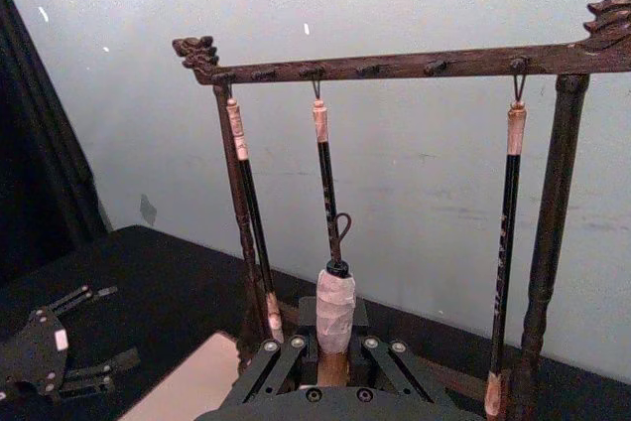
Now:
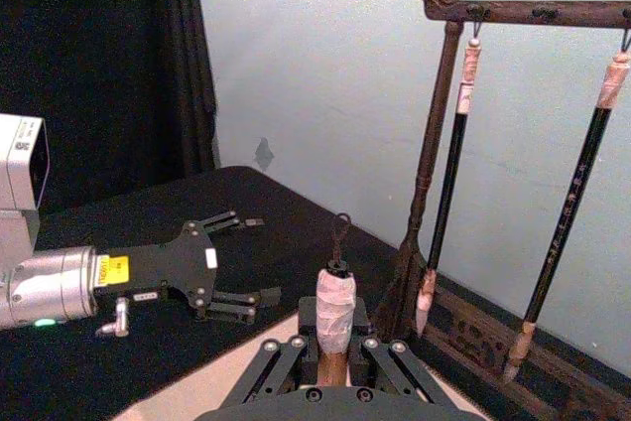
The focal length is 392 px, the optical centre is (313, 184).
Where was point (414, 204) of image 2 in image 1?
[242, 239]
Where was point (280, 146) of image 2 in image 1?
[160, 200]
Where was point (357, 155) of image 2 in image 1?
[225, 195]
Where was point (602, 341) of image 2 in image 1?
[445, 308]
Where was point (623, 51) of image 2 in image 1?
[317, 97]
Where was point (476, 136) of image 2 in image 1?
[308, 160]
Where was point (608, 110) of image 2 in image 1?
[325, 142]
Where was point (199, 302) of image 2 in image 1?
[50, 387]
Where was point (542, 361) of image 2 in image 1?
hidden
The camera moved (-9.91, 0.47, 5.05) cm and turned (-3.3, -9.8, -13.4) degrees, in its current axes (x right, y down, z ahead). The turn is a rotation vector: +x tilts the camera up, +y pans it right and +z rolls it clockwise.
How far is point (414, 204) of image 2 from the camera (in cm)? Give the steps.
Match in image 1: (242, 239)
Lens distortion: small
With the camera's turn undone = (242, 239) rotated by (3.3, 9.8, 13.4) degrees = (302, 206)
Disparity in x = 302 − 414 = -112 px
Pixels from centre = 302 − 313 = -11 px
Depth = (focal length × move right − pixels from centre × move ahead) ÷ disparity = (392 × (-9.91) − (-11) × 5.05) ÷ (-112) = (-3884.72 − (-55.55)) ÷ (-112) = -3829.17 ÷ (-112) = 34.2 cm
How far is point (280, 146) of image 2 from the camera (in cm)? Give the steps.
Match in image 1: (160, 200)
Lens distortion: small
With the camera's turn undone = (160, 200) rotated by (3.3, 9.8, 13.4) degrees = (235, 151)
Disparity in x = 235 − 280 = -45 px
Pixels from centre = 235 − 313 = -78 px
Depth = (focal length × move right − pixels from centre × move ahead) ÷ disparity = (392 × (-9.91) − (-78) × 5.05) ÷ (-45) = (-3884.72 − (-393.9)) ÷ (-45) = -3490.82 ÷ (-45) = 77.6 cm
